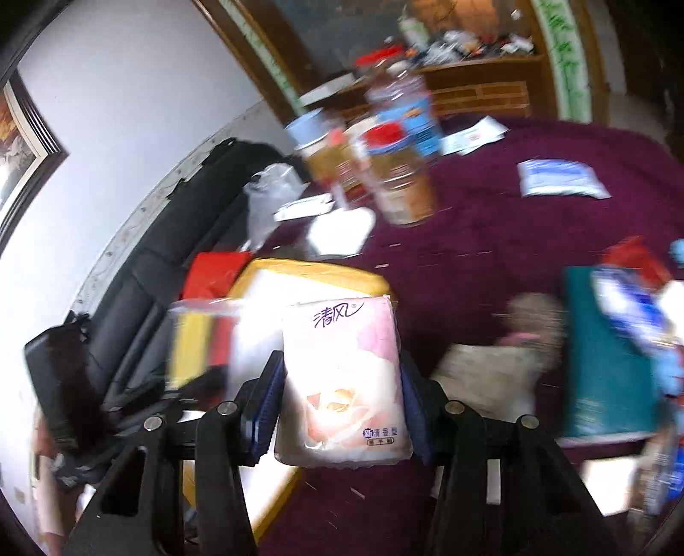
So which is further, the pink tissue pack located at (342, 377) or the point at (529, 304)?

point at (529, 304)

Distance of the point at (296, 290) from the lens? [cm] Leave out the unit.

32.6

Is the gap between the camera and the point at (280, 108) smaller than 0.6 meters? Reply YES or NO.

NO

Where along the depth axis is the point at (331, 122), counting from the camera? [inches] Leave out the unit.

14.6

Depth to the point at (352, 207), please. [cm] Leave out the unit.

43.3

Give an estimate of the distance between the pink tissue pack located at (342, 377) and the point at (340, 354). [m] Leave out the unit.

0.010

